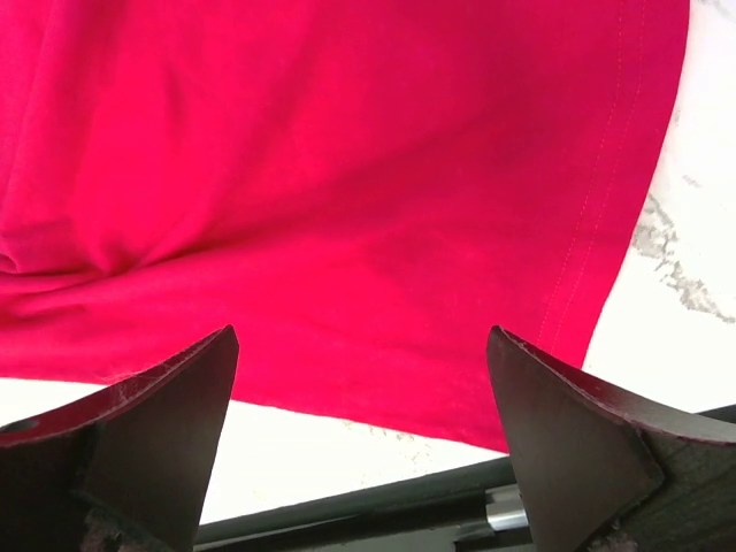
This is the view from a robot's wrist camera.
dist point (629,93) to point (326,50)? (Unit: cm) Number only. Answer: 11.5
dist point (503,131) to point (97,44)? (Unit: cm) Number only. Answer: 17.8
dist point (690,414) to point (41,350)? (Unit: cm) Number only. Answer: 31.0
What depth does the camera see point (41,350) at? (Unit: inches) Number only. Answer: 10.3
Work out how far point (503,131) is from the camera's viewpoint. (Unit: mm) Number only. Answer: 176
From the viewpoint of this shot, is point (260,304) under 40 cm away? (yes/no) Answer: Yes
